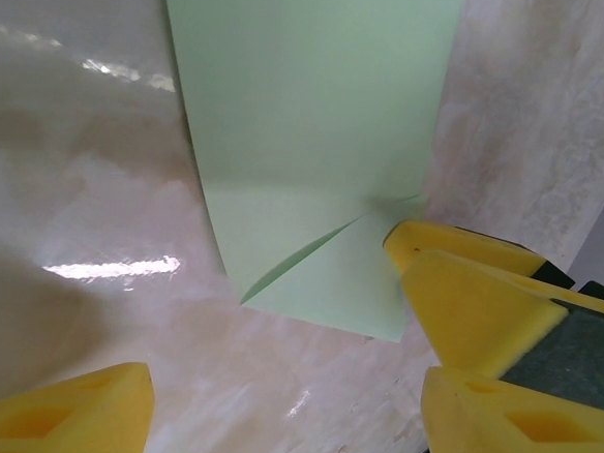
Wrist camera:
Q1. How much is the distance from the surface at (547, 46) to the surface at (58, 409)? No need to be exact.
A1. 24 cm

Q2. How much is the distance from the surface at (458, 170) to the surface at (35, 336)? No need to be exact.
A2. 18 cm

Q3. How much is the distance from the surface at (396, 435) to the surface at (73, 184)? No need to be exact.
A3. 32 cm

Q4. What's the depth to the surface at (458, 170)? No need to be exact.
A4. 19 cm

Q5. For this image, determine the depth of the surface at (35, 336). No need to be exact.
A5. 8 cm

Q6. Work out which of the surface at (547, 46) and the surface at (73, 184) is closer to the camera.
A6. The surface at (73, 184)

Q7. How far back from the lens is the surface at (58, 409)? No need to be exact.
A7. 7 cm

